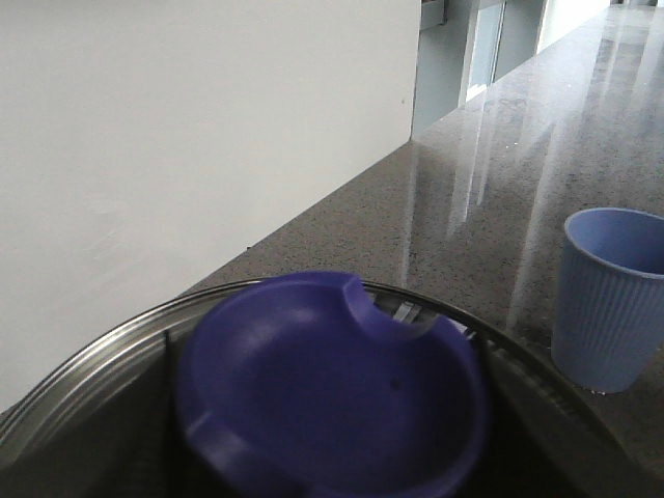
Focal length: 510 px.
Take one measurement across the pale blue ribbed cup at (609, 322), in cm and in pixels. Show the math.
Actual size: about 12.6 cm
Opposite edges: (602, 392), (621, 209)
Size in the image = sqrt((621 - 602)^2 + (392 - 209)^2) = 184 px
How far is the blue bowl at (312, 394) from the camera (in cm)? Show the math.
Actual size: about 5.2 cm
Opposite edges: (177, 384), (482, 384)
Size in the image = 482 - 177 = 305 px
Distance = focal length * actual size / size in the image = 510 * 5.2 / 305 = 8.7 cm
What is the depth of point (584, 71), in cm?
112.0
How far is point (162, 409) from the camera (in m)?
0.084
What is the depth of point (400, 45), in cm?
64.7
